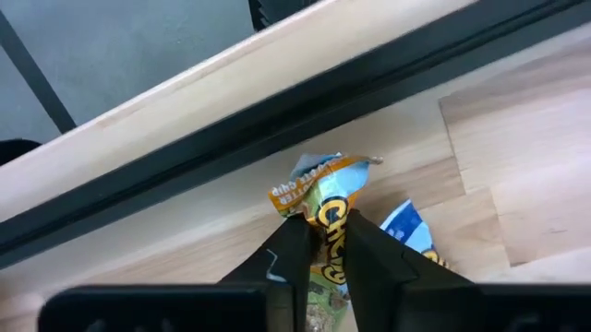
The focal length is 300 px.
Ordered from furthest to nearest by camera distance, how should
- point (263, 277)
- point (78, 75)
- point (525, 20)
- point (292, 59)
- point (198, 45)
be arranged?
point (78, 75) > point (198, 45) > point (292, 59) > point (525, 20) > point (263, 277)

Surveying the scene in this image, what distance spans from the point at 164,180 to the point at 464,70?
0.380 ft

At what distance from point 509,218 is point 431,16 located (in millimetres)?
92

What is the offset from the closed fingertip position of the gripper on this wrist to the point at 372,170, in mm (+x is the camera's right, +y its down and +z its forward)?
(22, -19, 20)

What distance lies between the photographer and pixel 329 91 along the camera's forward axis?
0.10 meters

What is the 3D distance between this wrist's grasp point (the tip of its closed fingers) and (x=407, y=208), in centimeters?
3.8

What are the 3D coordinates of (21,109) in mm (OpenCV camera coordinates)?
(-992, -214, 1062)

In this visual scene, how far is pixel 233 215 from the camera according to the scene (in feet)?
0.47

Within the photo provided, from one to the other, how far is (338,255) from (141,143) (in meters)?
0.10

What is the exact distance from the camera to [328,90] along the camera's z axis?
0.344 feet

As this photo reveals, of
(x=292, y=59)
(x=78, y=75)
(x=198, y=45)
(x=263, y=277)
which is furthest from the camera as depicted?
(x=78, y=75)

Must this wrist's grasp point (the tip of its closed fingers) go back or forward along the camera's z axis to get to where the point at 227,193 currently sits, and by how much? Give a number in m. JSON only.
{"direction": "forward", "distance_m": 0.030}

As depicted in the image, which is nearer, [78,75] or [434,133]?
[434,133]

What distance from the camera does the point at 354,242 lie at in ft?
0.27

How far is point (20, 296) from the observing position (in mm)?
173

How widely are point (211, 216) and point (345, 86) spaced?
88mm

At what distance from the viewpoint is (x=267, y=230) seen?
144 mm

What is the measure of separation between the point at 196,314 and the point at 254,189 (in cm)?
10.3

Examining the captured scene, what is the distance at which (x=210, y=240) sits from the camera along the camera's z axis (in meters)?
0.15

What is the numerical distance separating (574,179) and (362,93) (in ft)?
0.33

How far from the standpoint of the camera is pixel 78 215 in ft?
0.42

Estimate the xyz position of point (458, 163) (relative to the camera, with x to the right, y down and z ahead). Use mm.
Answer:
(68, -2, 126)

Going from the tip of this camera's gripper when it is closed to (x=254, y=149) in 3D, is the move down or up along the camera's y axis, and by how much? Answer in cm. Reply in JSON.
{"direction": "up", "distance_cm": 2.6}

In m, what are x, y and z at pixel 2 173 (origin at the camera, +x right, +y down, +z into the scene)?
(-0.149, 0.002, 0.149)

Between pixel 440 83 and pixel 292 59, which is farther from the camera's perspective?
pixel 292 59

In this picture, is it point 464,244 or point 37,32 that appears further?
point 37,32

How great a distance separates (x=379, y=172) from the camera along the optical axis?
0.13 m
